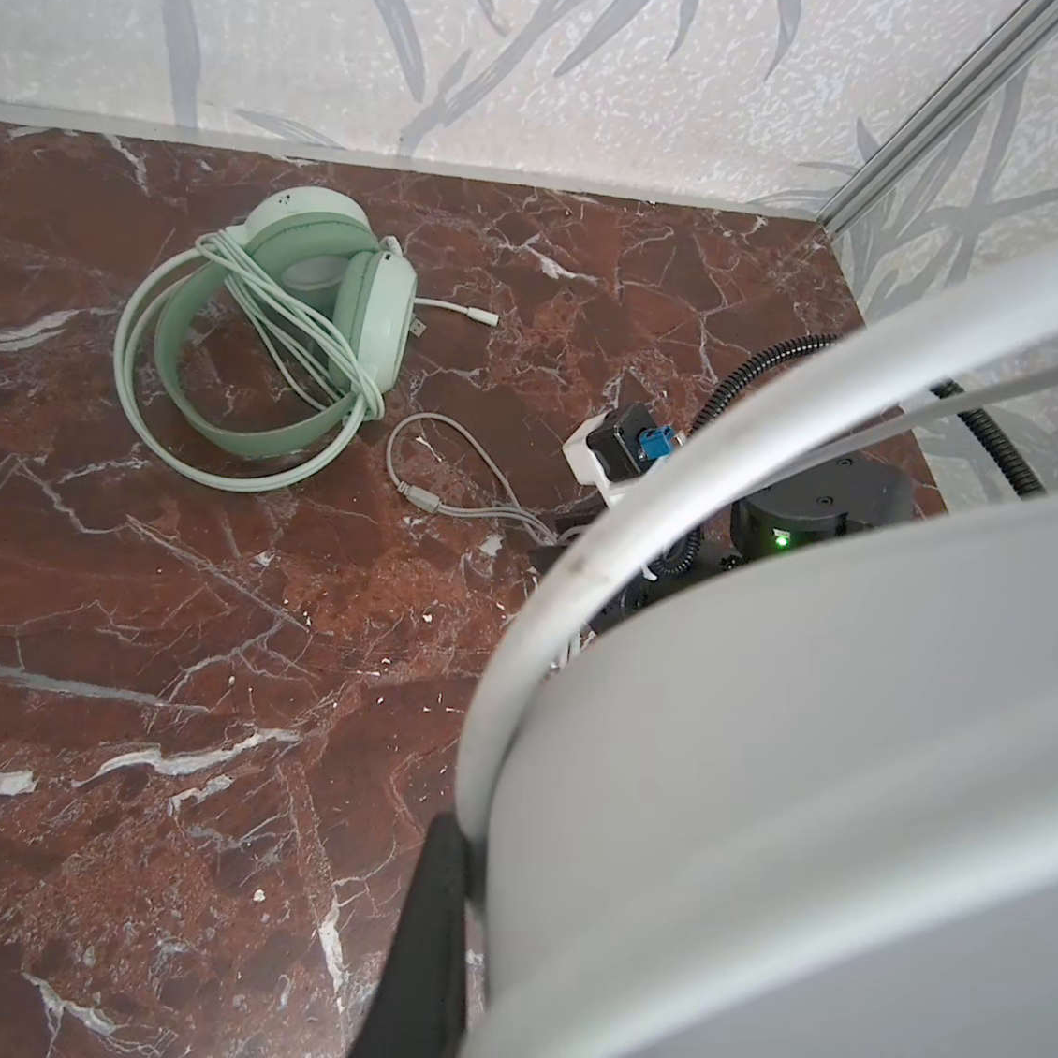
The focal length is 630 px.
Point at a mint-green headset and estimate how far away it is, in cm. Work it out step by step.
Pixel: (318, 283)
Edges: (142, 439), (400, 249)
Apparent span = √((400 − 142)² + (439 − 249)²) = 320 px
Real span ≈ 22.5 cm
Distance = focal length × real span ÷ apparent span = 630 × 22.5 ÷ 320 = 44.3 cm
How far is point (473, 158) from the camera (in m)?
0.681
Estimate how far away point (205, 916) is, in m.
0.363
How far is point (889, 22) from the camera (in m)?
0.646
